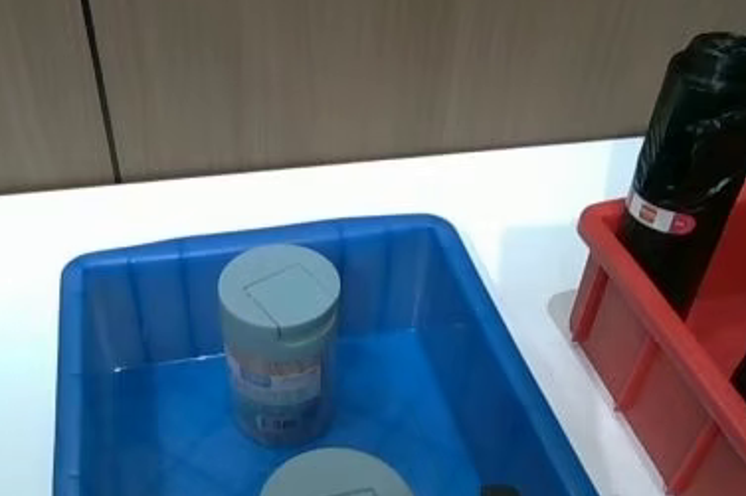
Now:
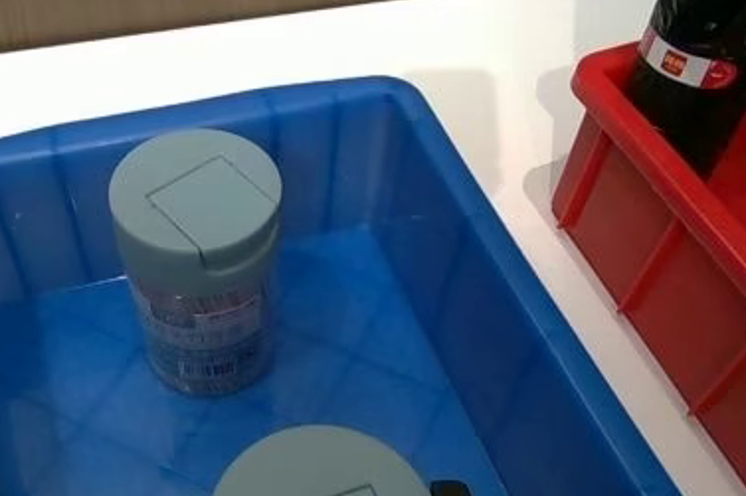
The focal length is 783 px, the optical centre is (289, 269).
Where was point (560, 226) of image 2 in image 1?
[574, 339]
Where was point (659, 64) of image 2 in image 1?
[638, 214]
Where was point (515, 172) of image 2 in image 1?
[542, 296]
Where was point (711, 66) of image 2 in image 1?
[675, 217]
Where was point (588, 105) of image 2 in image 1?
[589, 244]
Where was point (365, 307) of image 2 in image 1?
[406, 391]
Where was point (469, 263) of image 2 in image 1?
[480, 355]
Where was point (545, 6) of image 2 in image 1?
[584, 163]
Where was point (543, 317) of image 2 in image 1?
[526, 393]
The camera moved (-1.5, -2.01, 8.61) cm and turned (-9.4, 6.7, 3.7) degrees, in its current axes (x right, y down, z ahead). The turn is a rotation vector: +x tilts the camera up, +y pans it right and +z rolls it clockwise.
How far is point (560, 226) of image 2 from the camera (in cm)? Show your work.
Same point in image 1: (574, 339)
Lens distortion: small
Without the rotation = (574, 339) rotated by (9.4, -6.7, -3.7) degrees = (474, 195)
Shift in x = 474 - 560 = -86 px
Pixels from centre = 474 - 289 = 185 px
Depth = (focal length × move right - pixels from centre × move ahead) / shift = (783 × (-1.5) - 185 × 8.61) / (-86) = (-1174.5 - 1592.85) / (-86) = -2767.35 / (-86) = 32.2 cm
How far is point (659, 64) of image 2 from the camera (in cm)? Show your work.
Same point in image 1: (638, 214)
Lens distortion: small
Without the rotation = (638, 214) rotated by (9.4, -6.7, -3.7) degrees = (533, 68)
Shift in x = 533 - 659 = -126 px
Pixels from centre = 533 - 289 = 244 px
Depth = (focal length × move right - pixels from centre × move ahead) / shift = (783 × (-1.5) - 244 × 8.61) / (-126) = (-1174.5 - 2100.84) / (-126) = -3275.34 / (-126) = 26.0 cm
